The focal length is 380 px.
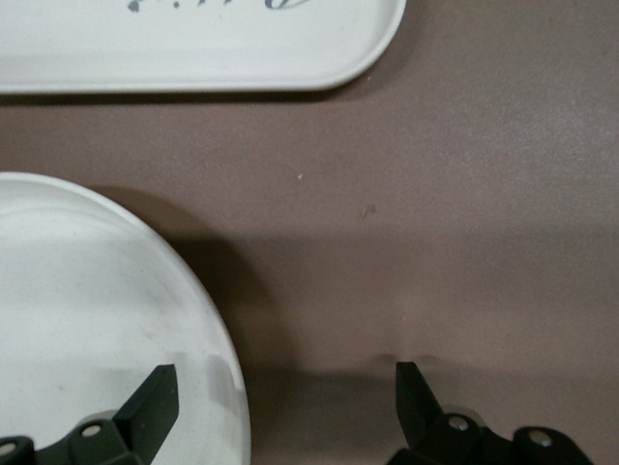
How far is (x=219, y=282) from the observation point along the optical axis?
162 mm

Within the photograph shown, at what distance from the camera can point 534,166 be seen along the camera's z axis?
0.458 ft

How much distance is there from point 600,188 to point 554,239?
2.4 centimetres

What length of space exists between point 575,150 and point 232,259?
0.458 feet

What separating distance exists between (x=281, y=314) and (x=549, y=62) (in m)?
0.141

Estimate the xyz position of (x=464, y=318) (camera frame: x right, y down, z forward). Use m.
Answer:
(0.060, 0.033, 0.147)

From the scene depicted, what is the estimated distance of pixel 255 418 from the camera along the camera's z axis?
16.3 centimetres

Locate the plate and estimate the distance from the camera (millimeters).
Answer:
(97, 321), 168 millimeters

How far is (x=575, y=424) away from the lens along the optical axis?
0.143m

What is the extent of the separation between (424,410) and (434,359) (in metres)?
0.039

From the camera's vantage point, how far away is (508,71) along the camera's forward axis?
13.9 cm

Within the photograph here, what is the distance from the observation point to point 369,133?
0.148 meters

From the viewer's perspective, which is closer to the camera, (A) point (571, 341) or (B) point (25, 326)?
(A) point (571, 341)

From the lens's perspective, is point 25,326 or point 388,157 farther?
point 25,326

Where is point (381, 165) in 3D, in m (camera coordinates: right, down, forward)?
(0.028, -0.027, 0.148)

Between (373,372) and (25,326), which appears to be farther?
(25,326)

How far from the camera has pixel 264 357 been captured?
161mm

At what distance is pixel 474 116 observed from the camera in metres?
0.142
